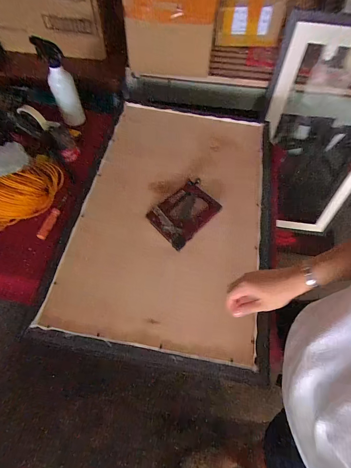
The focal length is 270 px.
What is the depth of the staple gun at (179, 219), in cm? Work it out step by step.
Opposite edges: (151, 225), (199, 179)
True size across the line of sight ≈ 16.8 cm
Size in pixels = √((199 − 151)² + (225 − 179)²) = 66 px
Depth = focal length × true size ÷ size in pixels = 270 × 16.8 ÷ 66 = 68.7 cm
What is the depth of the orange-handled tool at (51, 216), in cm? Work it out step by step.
Opposite edges: (65, 196), (39, 239)
True size across the line of sight ≈ 13.0 cm
Size in pixels = √((65 − 39)² + (239 − 196)²) = 50 px
Depth = focal length × true size ÷ size in pixels = 270 × 13.0 ÷ 50 = 70.2 cm
